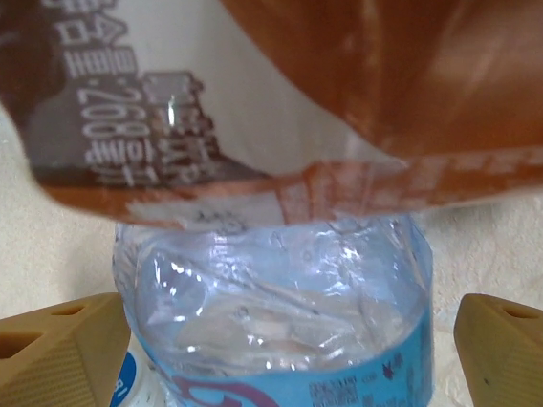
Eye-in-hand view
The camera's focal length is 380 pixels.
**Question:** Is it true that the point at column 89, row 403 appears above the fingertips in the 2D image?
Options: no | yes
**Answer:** no

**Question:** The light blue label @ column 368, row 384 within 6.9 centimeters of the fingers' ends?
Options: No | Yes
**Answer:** Yes

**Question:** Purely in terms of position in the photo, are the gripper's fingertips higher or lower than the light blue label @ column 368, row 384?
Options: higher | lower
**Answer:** higher

